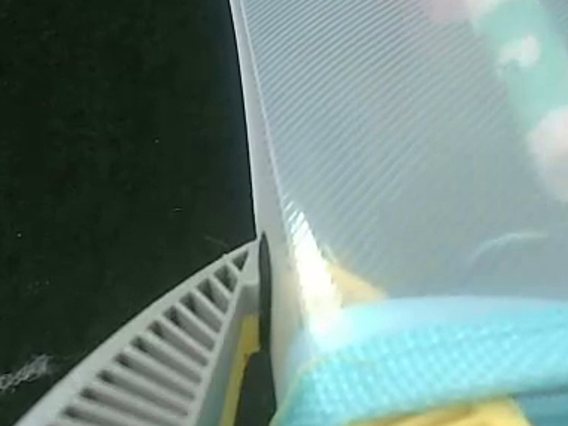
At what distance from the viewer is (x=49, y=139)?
23.3cm

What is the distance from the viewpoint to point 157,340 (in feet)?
0.343

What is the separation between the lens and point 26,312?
0.221m

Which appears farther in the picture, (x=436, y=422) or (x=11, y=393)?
(x=11, y=393)

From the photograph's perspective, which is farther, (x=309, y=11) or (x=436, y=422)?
(x=309, y=11)

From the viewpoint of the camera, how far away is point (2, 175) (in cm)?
23.0

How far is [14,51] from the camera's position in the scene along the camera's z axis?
240 mm

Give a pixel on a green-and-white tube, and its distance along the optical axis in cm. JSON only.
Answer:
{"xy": [540, 87], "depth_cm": 21.5}

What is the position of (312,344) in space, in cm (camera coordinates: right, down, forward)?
(0.4, 1.9, 9.7)

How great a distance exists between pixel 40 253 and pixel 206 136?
64 millimetres

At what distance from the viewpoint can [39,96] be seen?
0.236 meters

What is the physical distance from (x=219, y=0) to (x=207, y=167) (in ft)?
0.208

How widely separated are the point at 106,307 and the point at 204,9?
0.359 ft

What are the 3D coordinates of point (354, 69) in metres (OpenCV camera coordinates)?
(0.022, -0.046, 0.212)

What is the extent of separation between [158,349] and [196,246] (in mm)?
123

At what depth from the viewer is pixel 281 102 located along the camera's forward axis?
20.4 cm

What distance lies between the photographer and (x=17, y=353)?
0.219m
